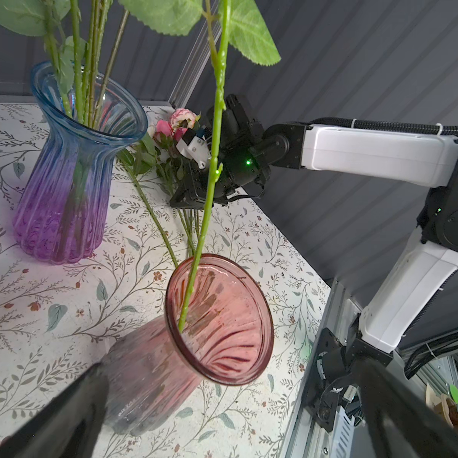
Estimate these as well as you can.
Q: quick check: the pink vase near (x=158, y=361) left or right of the tool tip
Tell me briefly.
A: Hmm, left.
Q: how far till the fingertips are even with the pink vase near (x=158, y=361)
Tell me briefly.
A: 8.8 centimeters ahead.
